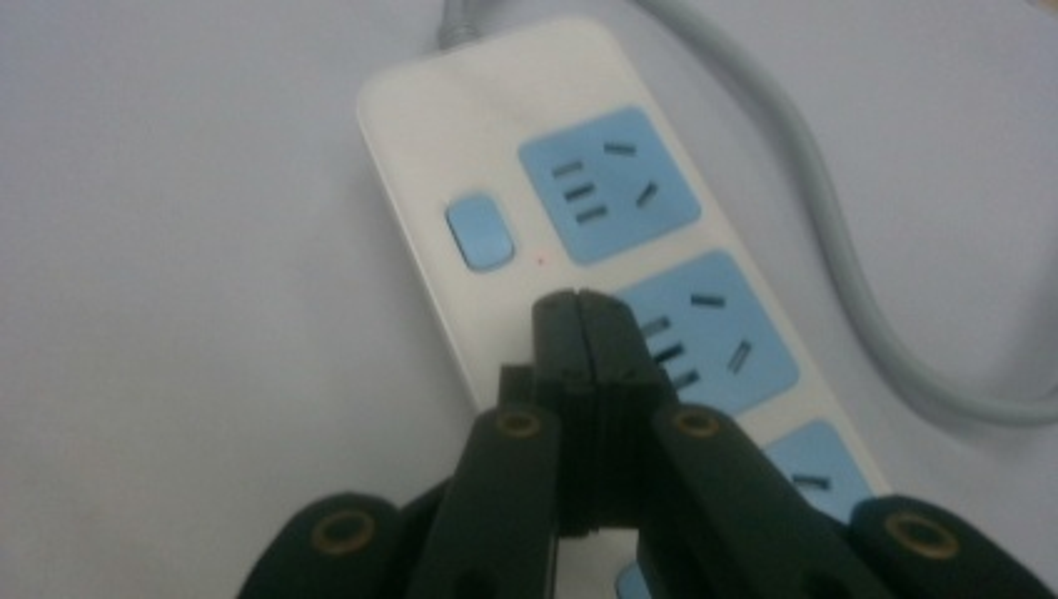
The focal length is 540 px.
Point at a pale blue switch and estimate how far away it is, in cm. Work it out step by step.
Position in the image: (480, 230)
Edges: (462, 197), (497, 266)
Size in the image = sqrt((497 - 462)**2 + (266 - 197)**2) = 77 px
True size ~ 1.8 cm
Distance from the camera = focal length * true size / size in the image = 540 * 1.8 / 77 = 12.6 cm
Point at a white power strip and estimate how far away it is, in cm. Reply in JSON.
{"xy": [500, 188], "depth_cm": 12.5}
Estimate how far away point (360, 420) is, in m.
0.135
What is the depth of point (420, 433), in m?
0.135
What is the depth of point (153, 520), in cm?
12.5
